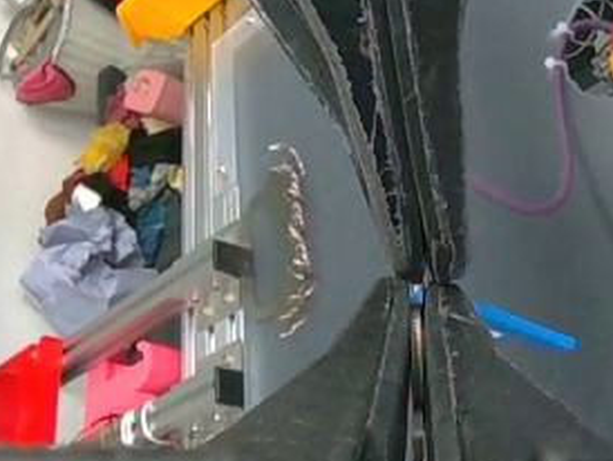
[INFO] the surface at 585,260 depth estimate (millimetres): 526
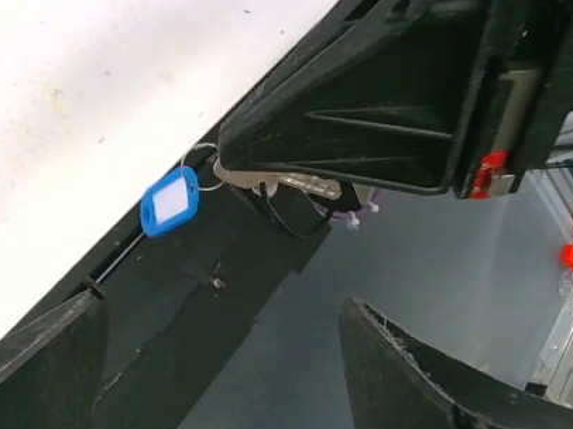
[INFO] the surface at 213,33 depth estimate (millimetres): 520
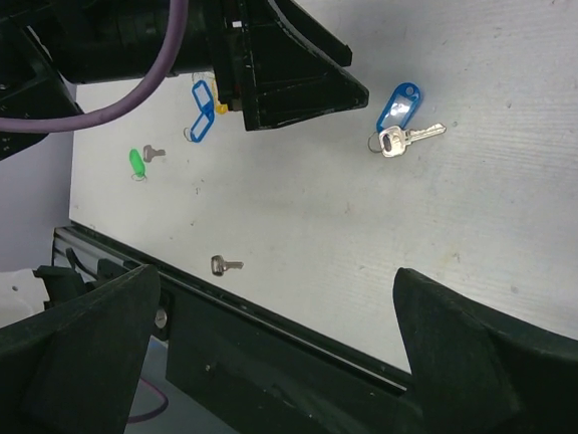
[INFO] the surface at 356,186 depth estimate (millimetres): 358
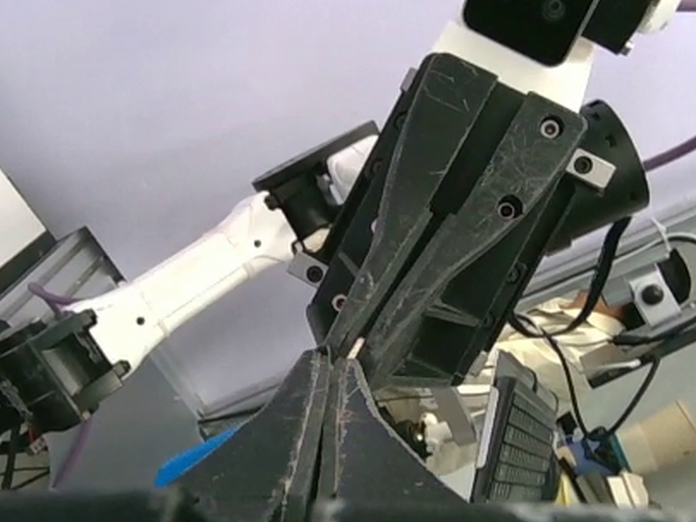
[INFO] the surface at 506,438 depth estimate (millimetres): 659
